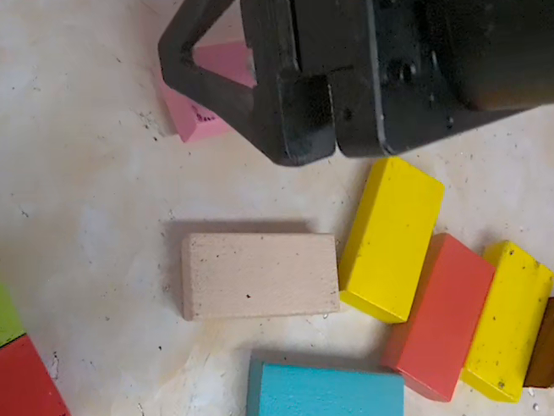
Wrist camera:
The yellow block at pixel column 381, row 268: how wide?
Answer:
Around 3.4 cm across.
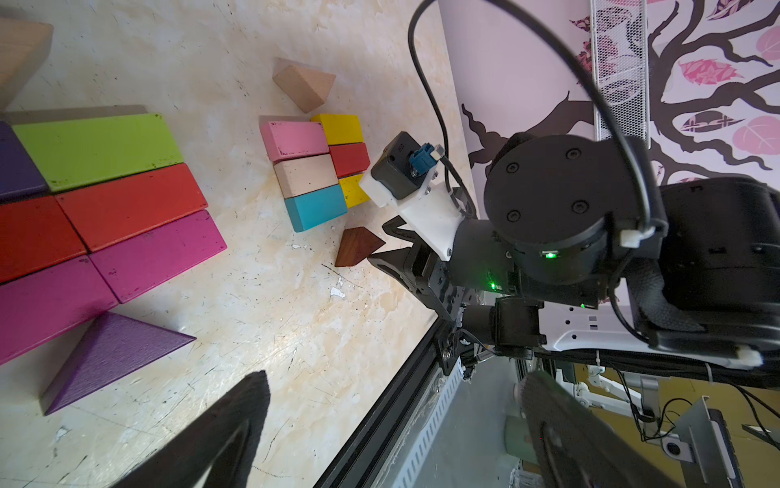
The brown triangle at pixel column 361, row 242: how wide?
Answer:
Around 4.6 cm across.
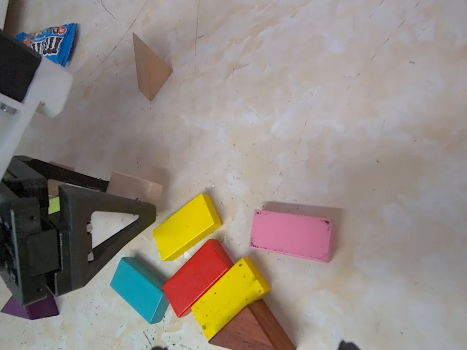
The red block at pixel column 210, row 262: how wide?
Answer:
Around 2.9 cm across.
